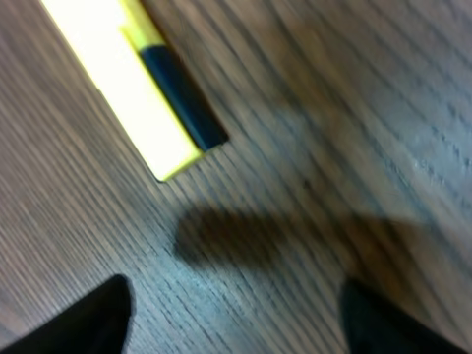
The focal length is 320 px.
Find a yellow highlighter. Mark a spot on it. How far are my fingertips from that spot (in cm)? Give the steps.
Where the fingertips would meet: pixel (238, 292), depth ≈ 9.5 cm
Yellow highlighter: pixel (136, 70), depth ≈ 9.8 cm
Ahead = object depth − fingertip depth = 9.8 − 9.5 = 0.3 cm
Right of the fingertips ≈ -3.2 cm
Down from the fingertips ≈ -6.7 cm
Distance = √(ahead² + right² + down²) = √(0.3² + (-3.2)² + (-6.7)²) = 7.4 cm
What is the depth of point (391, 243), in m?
0.09
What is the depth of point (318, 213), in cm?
9.6
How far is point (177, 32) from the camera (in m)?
0.10
